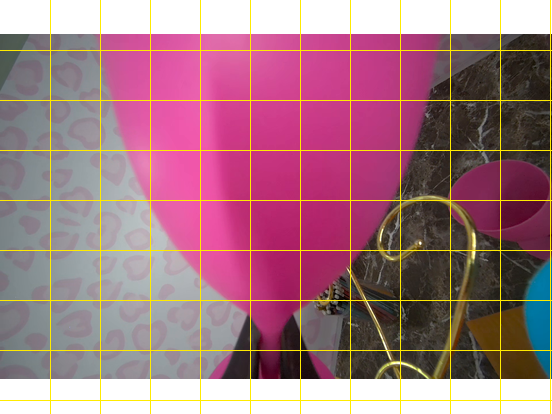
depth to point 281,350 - 72 mm
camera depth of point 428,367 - 364 mm
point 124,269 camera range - 455 mm
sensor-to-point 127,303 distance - 450 mm
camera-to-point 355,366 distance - 498 mm
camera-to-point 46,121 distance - 434 mm
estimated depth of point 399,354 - 413 mm
